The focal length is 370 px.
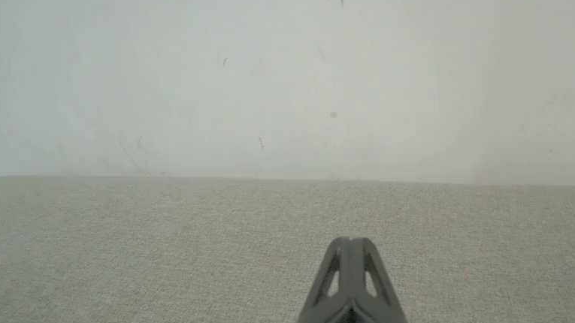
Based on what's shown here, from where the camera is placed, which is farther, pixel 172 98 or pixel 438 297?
pixel 172 98

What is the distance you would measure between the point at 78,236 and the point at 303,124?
1.076 ft

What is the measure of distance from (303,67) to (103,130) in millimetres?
401

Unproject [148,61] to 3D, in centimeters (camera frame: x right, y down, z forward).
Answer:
(-20.9, -15.0, 62.4)

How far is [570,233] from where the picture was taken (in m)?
0.29

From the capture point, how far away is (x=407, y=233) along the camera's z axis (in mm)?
325

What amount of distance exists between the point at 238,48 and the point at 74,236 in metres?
0.32

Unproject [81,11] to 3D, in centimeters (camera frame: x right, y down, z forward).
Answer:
(-30.0, -21.9, 61.6)

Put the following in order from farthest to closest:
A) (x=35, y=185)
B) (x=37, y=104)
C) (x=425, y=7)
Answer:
(x=37, y=104) > (x=35, y=185) > (x=425, y=7)

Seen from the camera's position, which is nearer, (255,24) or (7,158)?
(255,24)

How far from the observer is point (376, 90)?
1.723 ft

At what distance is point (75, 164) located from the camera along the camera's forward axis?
0.80 metres

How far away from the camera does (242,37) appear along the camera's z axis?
0.55 metres

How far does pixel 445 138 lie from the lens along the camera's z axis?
52.3 centimetres

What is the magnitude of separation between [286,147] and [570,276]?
448 millimetres

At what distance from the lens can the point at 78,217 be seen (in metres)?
0.45

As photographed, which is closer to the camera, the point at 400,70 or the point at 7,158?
the point at 400,70

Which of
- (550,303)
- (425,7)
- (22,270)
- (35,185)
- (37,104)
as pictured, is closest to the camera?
(550,303)

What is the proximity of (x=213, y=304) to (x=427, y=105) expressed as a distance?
38.8 cm

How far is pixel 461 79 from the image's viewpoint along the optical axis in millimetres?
478

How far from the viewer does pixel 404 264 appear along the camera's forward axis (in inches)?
11.29

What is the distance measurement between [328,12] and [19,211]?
44.9 centimetres

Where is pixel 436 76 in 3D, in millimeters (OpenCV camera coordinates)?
(199, -116, 486)
